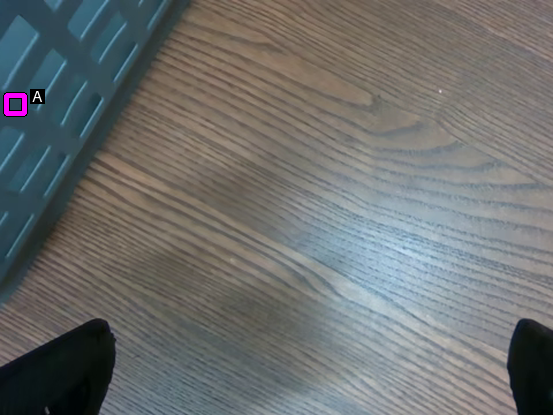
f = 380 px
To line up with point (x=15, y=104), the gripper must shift left.
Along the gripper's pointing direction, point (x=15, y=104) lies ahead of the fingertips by 76 millimeters.
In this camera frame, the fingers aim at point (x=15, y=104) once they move up.
